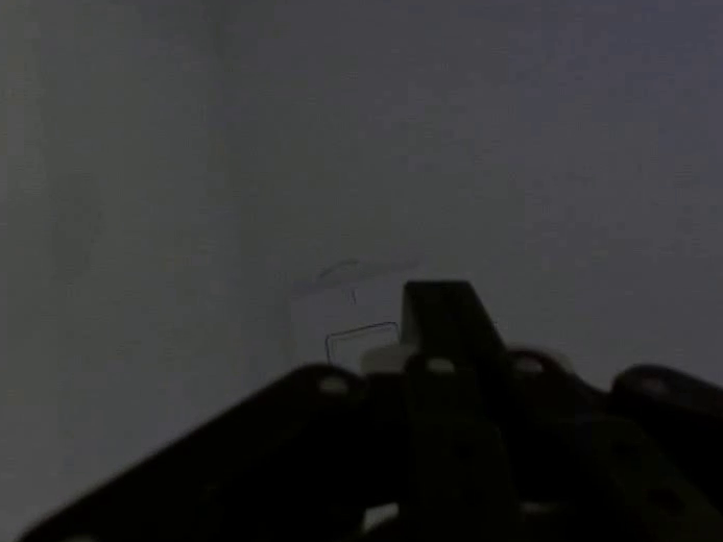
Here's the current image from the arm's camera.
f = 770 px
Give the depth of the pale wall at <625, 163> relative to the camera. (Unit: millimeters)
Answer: about 323 millimetres
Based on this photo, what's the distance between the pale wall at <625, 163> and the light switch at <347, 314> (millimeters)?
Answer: about 134 millimetres
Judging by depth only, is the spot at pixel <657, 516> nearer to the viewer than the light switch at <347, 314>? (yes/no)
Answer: yes
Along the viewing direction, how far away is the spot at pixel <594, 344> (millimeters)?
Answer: about 316 millimetres
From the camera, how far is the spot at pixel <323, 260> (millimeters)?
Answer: about 357 millimetres
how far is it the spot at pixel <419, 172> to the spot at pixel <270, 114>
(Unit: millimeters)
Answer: about 82 millimetres
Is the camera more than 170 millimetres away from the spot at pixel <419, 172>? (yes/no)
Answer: yes
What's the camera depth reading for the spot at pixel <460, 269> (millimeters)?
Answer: about 337 millimetres
